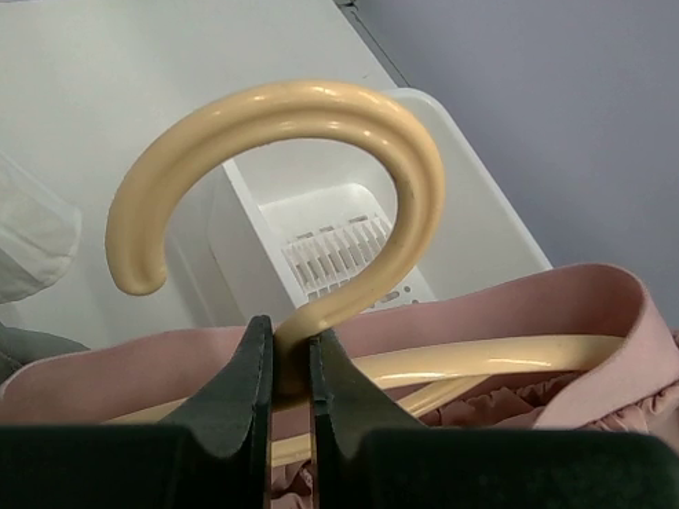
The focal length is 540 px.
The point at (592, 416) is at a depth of 17.3cm.
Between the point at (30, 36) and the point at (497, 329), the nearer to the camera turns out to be the point at (497, 329).
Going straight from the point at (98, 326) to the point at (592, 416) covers 44.2cm.
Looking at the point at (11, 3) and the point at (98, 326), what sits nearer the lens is the point at (98, 326).
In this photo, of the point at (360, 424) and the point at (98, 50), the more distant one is the point at (98, 50).
